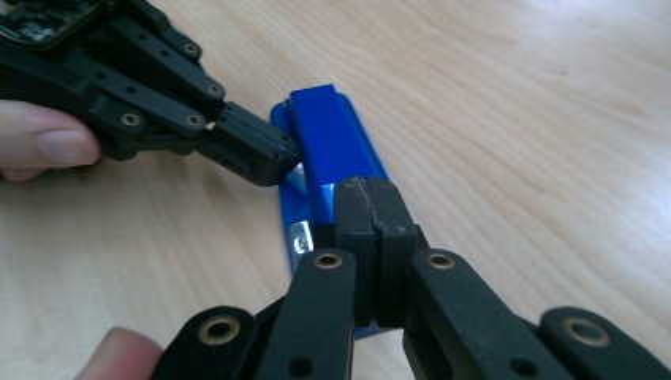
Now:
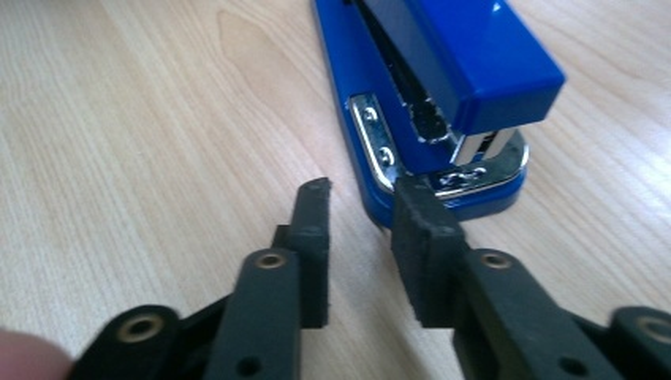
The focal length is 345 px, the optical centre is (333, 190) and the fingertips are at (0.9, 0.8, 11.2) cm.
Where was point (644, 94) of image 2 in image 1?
[547, 206]
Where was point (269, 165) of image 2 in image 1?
[223, 281]
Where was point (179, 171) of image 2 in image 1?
[148, 286]
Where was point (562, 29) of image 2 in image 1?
[482, 145]
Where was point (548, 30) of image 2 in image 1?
[471, 147]
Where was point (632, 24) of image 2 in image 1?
[542, 139]
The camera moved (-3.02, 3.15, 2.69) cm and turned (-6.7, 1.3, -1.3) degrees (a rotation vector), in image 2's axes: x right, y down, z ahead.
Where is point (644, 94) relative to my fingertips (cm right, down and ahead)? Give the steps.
In image 1: (547, 206)
Lens distortion: small
Without the rotation = (547, 206) rotated by (6.7, -1.3, 1.3) degrees = (536, 170)
Parallax in x = 536 - 644 = -108 px
Pixels from centre = 536 - 333 = 203 px
Depth = (focal length * move right - pixels from centre * move ahead) / parallax = (345 * (-3.02) - 203 * 2.69) / (-108) = (-1041.9 - 546.07) / (-108) = -1587.97 / (-108) = 14.7 cm
Right of the camera ~ 13.4 cm
Down from the camera ~ -4.2 cm
From the fingertips = (right, down, depth) - fingertips = (13.4, -4.2, 14.7) - (0.9, 0.8, 11.2) = (12.5, -5.0, 3.5) cm
Would the fingertips close on that exact spot? no
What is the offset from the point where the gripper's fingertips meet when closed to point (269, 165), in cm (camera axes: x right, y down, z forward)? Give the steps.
In image 1: (223, 281)
Lens distortion: small
Without the rotation = (223, 281) rotated by (6.7, -1.3, 1.3) degrees = (215, 237)
Parallax in y = 237 - 165 = 72 px
Pixels from centre = 237 - 190 = 47 px
Depth = (focal length * move down - pixels from centre * move ahead) / parallax = (345 * 3.15 - 47 * 2.69) / 72 = (1086.75 - 126.43) / 72 = 960.32 / 72 = 13.3 cm
Right of the camera = (x - centre x) * depth / focal length = (269 - 333) * 13.3 / 345 = -2.5 cm
Down from the camera = (y - centre y) * depth / focal length = (165 - 190) * 13.3 / 345 = -1.0 cm
From the fingertips = (right, down, depth) - fingertips = (-2.5, -1.0, 13.3) - (0.9, 0.8, 11.2) = (-3.4, -1.8, 2.1) cm
Would the fingertips close on that exact spot? no
